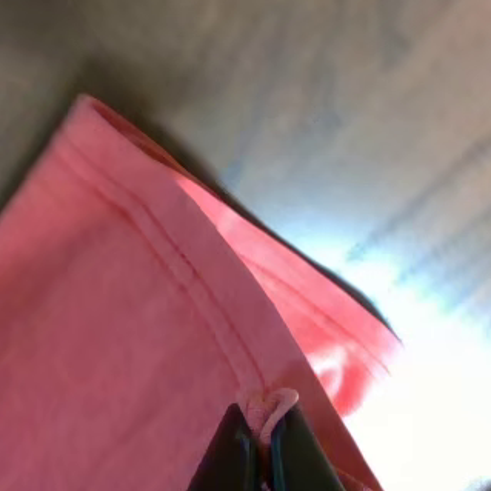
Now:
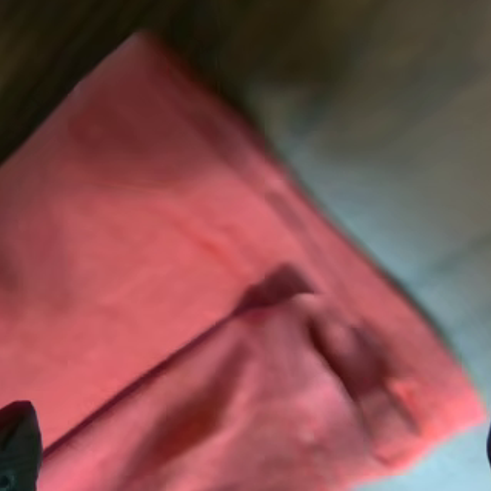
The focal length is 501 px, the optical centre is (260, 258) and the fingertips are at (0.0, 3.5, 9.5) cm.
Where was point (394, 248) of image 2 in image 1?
[320, 242]
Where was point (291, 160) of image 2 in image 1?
[233, 192]
